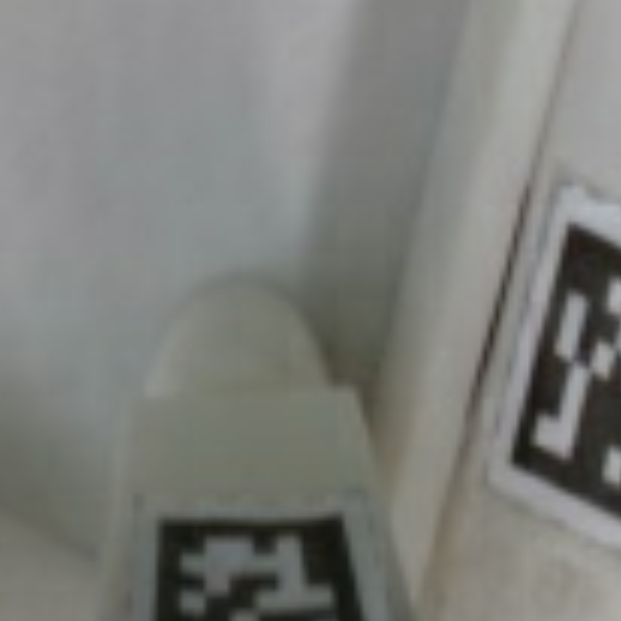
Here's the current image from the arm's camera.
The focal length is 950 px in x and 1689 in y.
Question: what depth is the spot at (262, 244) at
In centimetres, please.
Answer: Around 15.7 cm

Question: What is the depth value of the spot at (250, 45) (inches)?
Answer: Around 6.0 in

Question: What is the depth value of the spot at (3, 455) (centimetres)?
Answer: Around 15.8 cm

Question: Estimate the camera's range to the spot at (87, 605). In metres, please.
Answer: Around 0.152 m

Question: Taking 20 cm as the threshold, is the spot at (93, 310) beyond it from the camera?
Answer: No

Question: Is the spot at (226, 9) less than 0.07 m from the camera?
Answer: No

